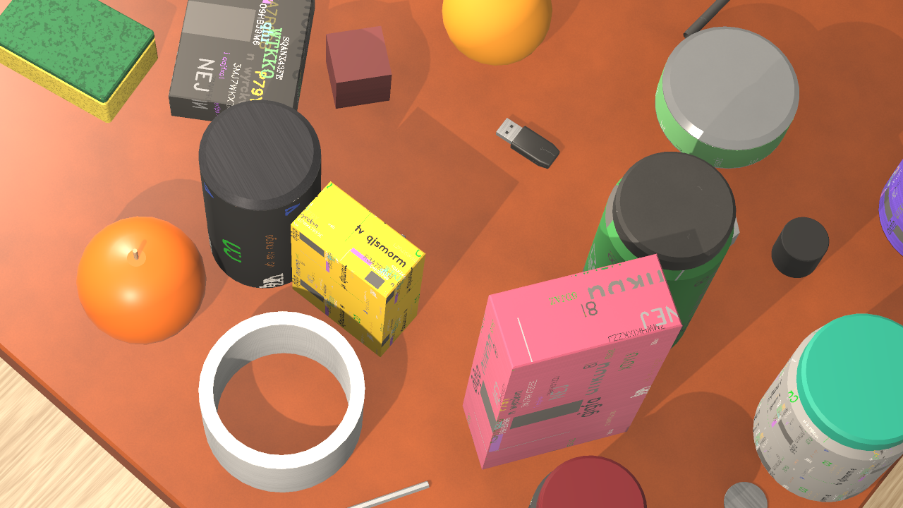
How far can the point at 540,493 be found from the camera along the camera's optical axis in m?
0.960

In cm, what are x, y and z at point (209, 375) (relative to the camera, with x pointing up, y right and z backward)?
(-6.7, -13.4, -102.5)

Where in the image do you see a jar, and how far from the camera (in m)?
(835,410), 0.976 m

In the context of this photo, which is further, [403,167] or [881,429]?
[403,167]

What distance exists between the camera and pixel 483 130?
3.769 feet

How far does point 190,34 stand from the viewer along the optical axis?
1.130 metres

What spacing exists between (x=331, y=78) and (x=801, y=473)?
37.1cm

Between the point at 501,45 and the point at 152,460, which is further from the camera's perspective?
the point at 501,45

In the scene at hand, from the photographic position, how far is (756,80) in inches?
44.71

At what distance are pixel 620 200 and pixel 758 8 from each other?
28.6 centimetres

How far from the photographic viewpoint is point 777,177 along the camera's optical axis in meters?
1.150

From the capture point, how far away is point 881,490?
200.8 centimetres

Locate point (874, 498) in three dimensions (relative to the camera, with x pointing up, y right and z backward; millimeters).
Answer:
(-264, 457, -2004)

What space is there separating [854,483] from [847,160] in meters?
0.226

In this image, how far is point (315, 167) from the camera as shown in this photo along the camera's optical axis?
1000 millimetres

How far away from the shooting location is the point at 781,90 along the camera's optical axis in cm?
113.4

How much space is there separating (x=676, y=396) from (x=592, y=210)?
0.417ft

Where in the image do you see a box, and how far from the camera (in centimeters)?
[355,268], 100.3 centimeters
